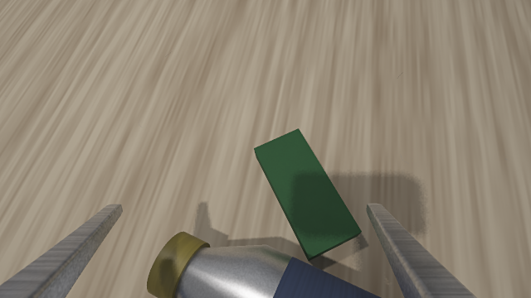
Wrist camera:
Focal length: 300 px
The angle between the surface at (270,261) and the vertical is 43°.
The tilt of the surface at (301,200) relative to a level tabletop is 0°.
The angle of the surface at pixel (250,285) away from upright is 75°.
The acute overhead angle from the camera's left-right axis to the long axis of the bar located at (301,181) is 65°.
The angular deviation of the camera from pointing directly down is 28°.
